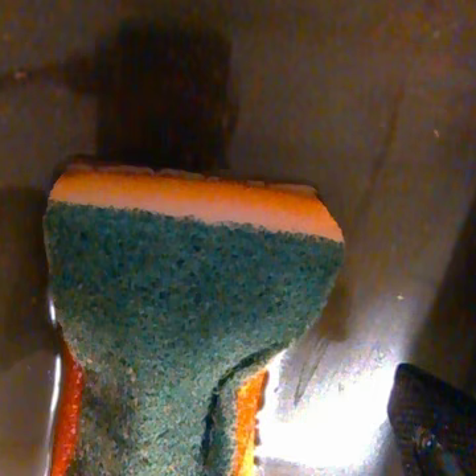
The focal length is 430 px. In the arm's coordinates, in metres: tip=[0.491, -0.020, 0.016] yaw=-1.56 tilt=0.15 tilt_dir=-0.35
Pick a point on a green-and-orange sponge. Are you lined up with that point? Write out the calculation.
Green-and-orange sponge: at (193, 304)
Spot straight below the gripper: (177, 391)
Offset right in the image ≈ 0.003 m
Offset up in the image ≈ 0.026 m
Image right, in the arm's axes = (cos(yaw), sin(yaw)) = (cos(-1.56), sin(-1.56)) = (0.011, -1.000)
Image up, in the arm's axes = (-sin(yaw), cos(yaw)) = (1.000, 0.011)
Move = offset right × image right + offset up × image up = 0.003 × (0.011, -1.000) + 0.026 × (1.000, 0.011) = (0.026, -0.003) m
Target = tip + move = (0.491, -0.020) + (0.026, -0.003) = (0.517, -0.023) m
Distance to move = √(0.026² + (-0.003)²) = 0.026 m
Lined up (within 0.02 m)? 0.026 ≥ 0.02, so no
